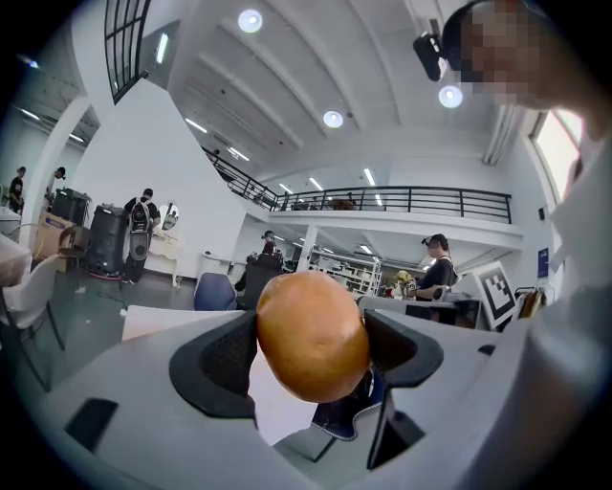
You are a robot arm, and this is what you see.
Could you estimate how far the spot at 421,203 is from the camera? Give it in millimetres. 2892 millimetres
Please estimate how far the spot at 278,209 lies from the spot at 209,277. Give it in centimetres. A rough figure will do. 513 centimetres
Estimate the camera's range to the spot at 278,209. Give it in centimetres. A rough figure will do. 596 centimetres
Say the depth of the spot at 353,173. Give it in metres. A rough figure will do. 5.70 metres
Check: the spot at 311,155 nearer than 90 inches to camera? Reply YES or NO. NO
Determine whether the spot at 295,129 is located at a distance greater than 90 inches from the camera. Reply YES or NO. YES
